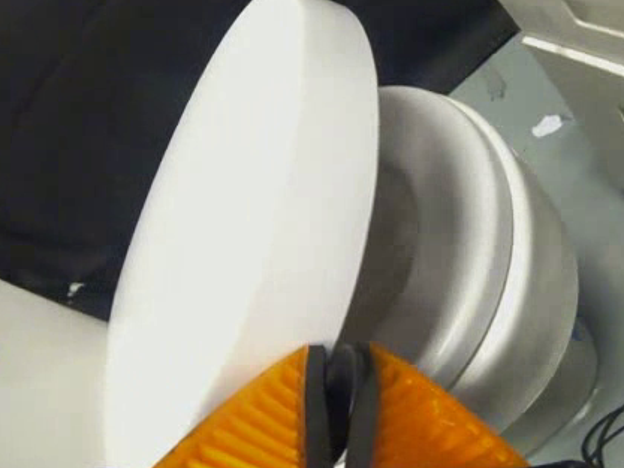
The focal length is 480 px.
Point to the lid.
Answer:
[247,228]

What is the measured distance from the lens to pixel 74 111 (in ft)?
3.018

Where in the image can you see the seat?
[464,242]

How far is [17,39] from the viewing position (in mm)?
769

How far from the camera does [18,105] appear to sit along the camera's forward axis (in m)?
0.875

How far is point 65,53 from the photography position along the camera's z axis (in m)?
0.820

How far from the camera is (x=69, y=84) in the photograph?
87.2 cm

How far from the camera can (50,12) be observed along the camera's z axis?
0.749 metres
